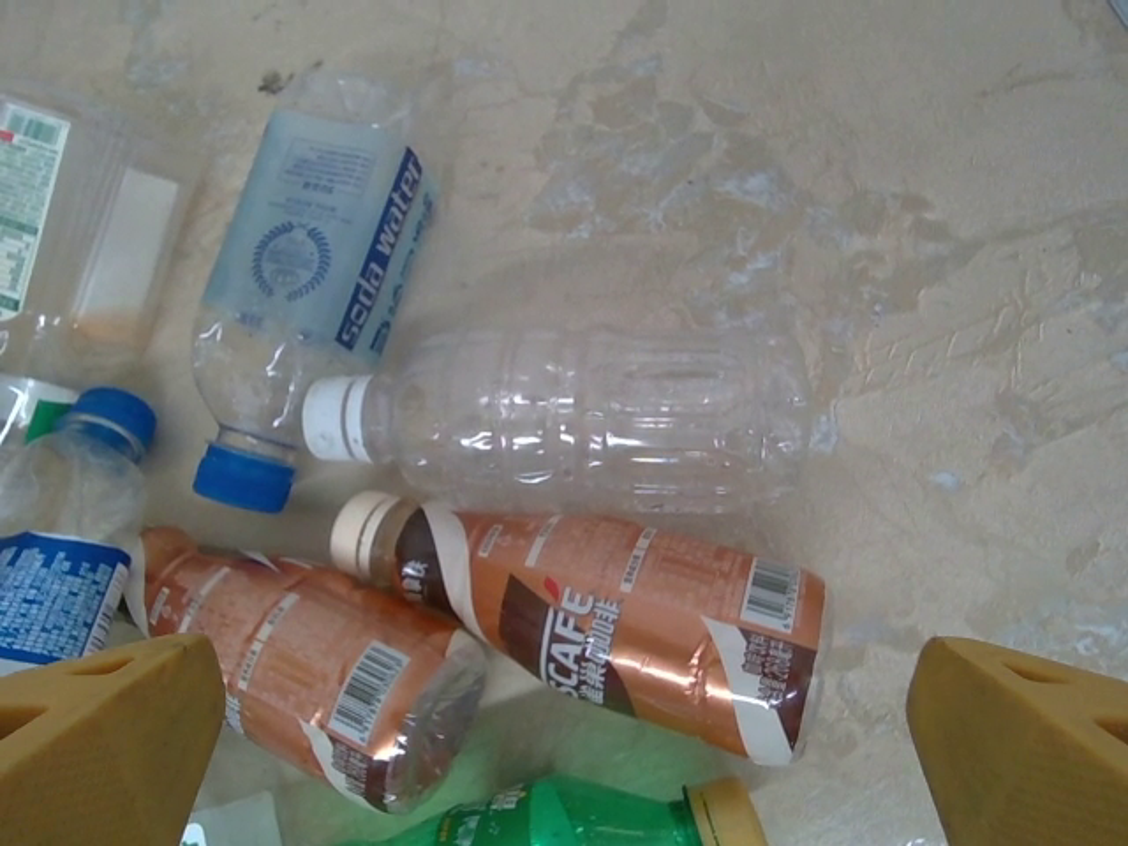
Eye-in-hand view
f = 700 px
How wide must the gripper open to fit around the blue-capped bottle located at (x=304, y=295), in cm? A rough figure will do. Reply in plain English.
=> 6 centimeters
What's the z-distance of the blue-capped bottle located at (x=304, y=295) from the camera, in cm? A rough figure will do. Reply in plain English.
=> 24 centimeters from the camera.
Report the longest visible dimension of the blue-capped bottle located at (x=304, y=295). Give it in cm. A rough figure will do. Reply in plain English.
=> Probably 16 centimeters.
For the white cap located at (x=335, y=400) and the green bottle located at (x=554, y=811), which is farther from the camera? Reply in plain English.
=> The white cap is further away.
